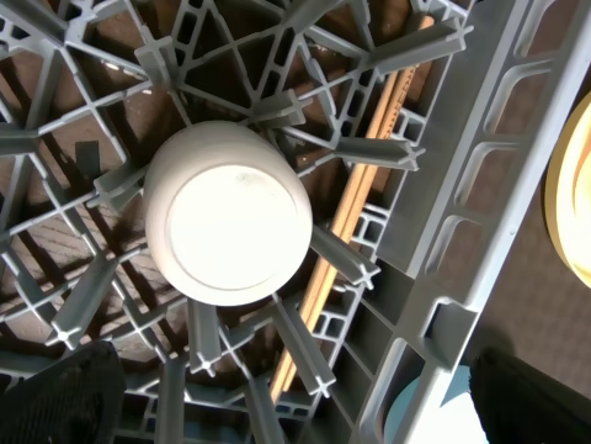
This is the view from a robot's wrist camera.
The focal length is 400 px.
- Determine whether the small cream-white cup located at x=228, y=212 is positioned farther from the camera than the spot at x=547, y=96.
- No.
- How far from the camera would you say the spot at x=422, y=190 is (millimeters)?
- Relative to the camera, the spot at x=422, y=190 sits at a depth of 231 millimeters.
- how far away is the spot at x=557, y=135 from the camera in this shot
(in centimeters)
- The z-distance from the camera to the spot at x=557, y=135 is 17.1 centimeters.
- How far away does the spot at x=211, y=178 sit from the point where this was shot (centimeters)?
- Seen from the camera, the spot at x=211, y=178 lies at a depth of 12.9 centimeters.
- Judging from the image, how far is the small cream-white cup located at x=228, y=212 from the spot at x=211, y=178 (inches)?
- From the small cream-white cup located at x=228, y=212 to the spot at x=211, y=178 it is 0.5 inches.
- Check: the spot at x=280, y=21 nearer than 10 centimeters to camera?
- No.
